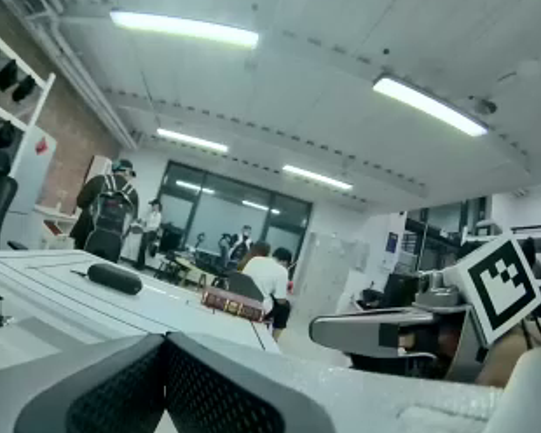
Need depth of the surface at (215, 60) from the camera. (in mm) About 2633 millimeters from the camera.
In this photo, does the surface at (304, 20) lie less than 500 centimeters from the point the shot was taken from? Yes
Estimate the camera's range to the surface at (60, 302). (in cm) That's 39 centimeters.
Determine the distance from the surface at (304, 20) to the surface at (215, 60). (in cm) Roughly 113 centimeters.
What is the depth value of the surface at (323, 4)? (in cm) About 179 centimeters from the camera.
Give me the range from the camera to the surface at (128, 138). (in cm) The depth is 424 centimeters.
